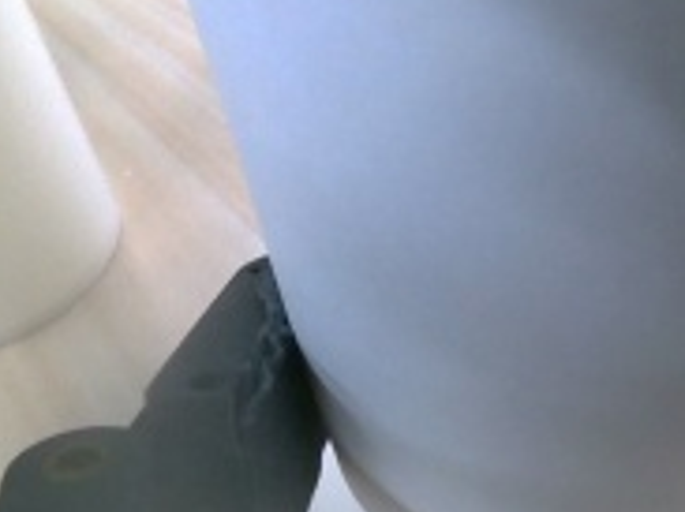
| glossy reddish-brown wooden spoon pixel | No glossy reddish-brown wooden spoon visible. |
| camera range to the spot at 50,349 (metres) | 0.18 |
| depth to the white paper cup located at 582,184 (metres) | 0.05 |
| more remote of the spot at 106,371 and the spot at 570,446 | spot at 106,371 |
